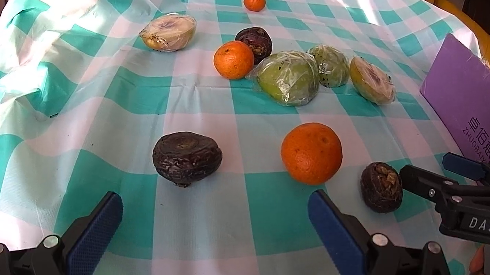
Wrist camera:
To get to the dark round fruit @ x=185, y=156, must the small orange @ x=312, y=156 move right or left in the picture?
left
Is the dark round fruit @ x=185, y=156 narrow enough for a parallel gripper with a 90 millimeters stroke?
yes
